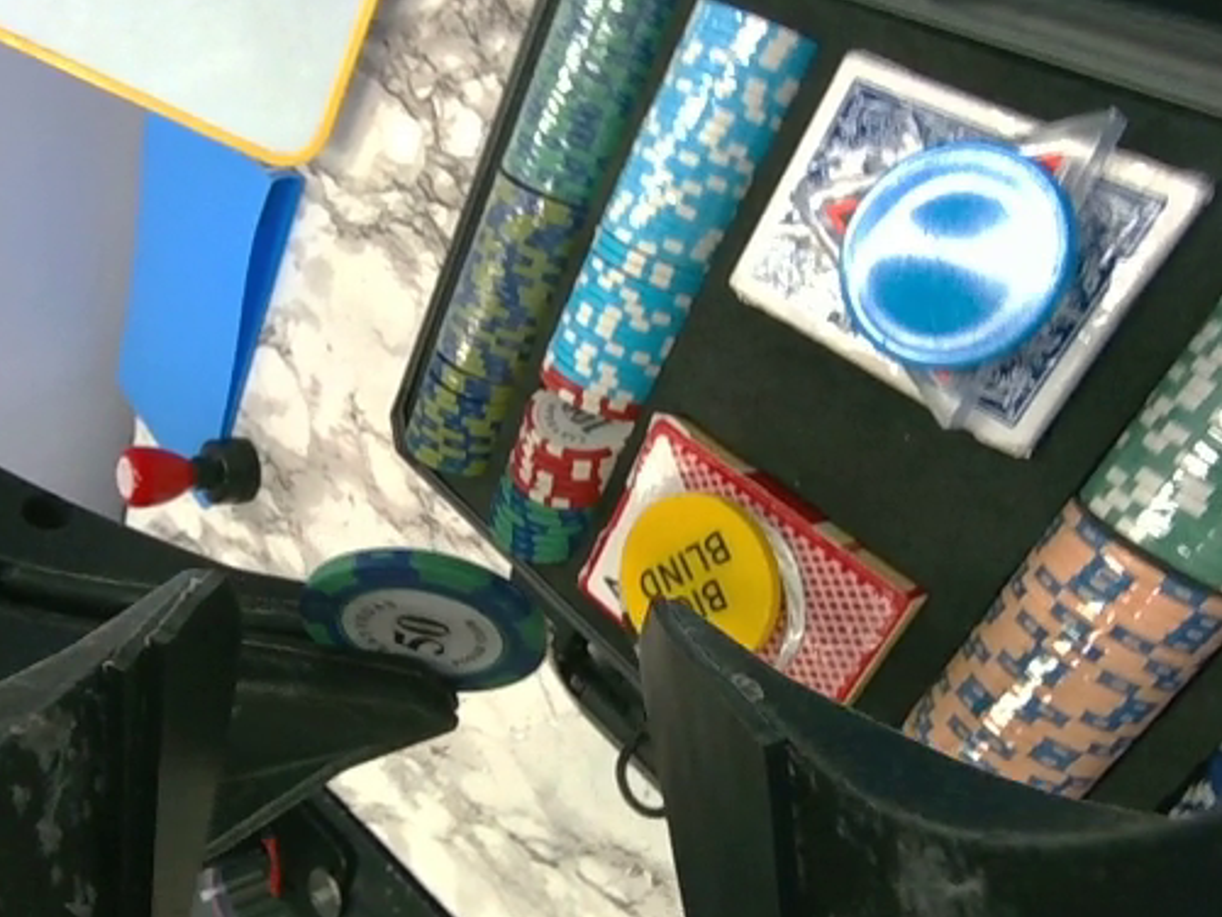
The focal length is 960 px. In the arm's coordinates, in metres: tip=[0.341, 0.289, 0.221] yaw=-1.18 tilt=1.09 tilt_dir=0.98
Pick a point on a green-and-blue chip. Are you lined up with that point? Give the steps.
Green-and-blue chip: at (423, 615)
Spot straight below the gripper: (435, 619)
Gap right in the picture: about -0.001 m
Gap up in the picture: about 0.000 m
Picture right, in the arm's axes = (cos(yaw), sin(yaw)) = (cos(-1.18), sin(-1.18)) = (0.381, -0.925)
Picture up, in the arm's axes = (-sin(yaw), cos(yaw)) = (0.925, 0.381)
Move = gap right * picture right + gap up * picture up = -0.001 * (0.381, -0.925) + 0.000 * (0.925, 0.381) = (0.000, 0.001) m
Target = tip + move = (0.341, 0.289) + (0.000, 0.001) = (0.341, 0.290) m
Distance to move = sqrt(0.000^2 + 0.001^2) = 0.001 m
Lined up (within 0.02 m)? 0.001 < 0.02, so yes
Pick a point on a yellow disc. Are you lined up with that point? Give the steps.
Yellow disc: at (686, 569)
Spot straight below the gripper: (435, 619)
Gap right in the picture: about -0.043 m, after correcting for the viewing angle (in raw pixels, the point is right of the landing spot)
Gap up in the picture: about -0.006 m, after correcting for the viewing angle (in raw pixels, the point is above the landing spot)
Picture right, in the arm's axes = (cos(yaw), sin(yaw)) = (cos(-1.18), sin(-1.18)) = (0.381, -0.925)
Picture up, in the arm's axes = (-sin(yaw), cos(yaw)) = (0.925, 0.381)
Move = gap right * picture right + gap up * picture up = -0.043 * (0.381, -0.925) + (-0.006) * (0.925, 0.381) = (-0.022, 0.037) m
Target = tip + move = (0.341, 0.289) + (-0.022, 0.037) = (0.319, 0.326) m
Distance to move = sqrt((-0.022)^2 + 0.037^2) = 0.043 m
Lined up (within 0.02 m)? 0.043 >= 0.02, so no
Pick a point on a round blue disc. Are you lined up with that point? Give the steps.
Round blue disc: at (954, 252)
Spot straight below the gripper: (435, 619)
Gap right in the picture: about 0.029 m
Gap up in the picture: about 0.069 m
Picture right, in the arm's axes = (cos(yaw), sin(yaw)) = (cos(-1.18), sin(-1.18)) = (0.381, -0.925)
Picture up, in the arm's axes = (-sin(yaw), cos(yaw)) = (0.925, 0.381)
Move = gap right * picture right + gap up * picture up = 0.029 * (0.381, -0.925) + 0.069 * (0.925, 0.381) = (0.075, -0.001) m
Target = tip + move = (0.341, 0.289) + (0.075, -0.001) = (0.416, 0.288) m
Distance to move = sqrt(0.075^2 + (-0.001)^2) = 0.075 m
Lined up (within 0.02 m)? 0.075 >= 0.02, so no
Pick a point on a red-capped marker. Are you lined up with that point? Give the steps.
Red-capped marker: at (176, 476)
Spot straight below the gripper: (435, 619)
Gap right in the picture: about -0.410 m
Gap up in the picture: about 0.018 m
Picture right, in the arm's axes = (cos(yaw), sin(yaw)) = (cos(-1.18), sin(-1.18)) = (0.381, -0.925)
Picture up, in the arm's axes = (-sin(yaw), cos(yaw)) = (0.925, 0.381)
Move = gap right * picture right + gap up * picture up = -0.410 * (0.381, -0.925) + 0.018 * (0.925, 0.381) = (-0.140, 0.386) m
Target = tip + move = (0.341, 0.289) + (-0.140, 0.386) = (0.201, 0.675) m
Distance to move = sqrt((-0.140)^2 + 0.386^2) = 0.411 m
Lined up (within 0.02 m)? 0.411 >= 0.02, so no
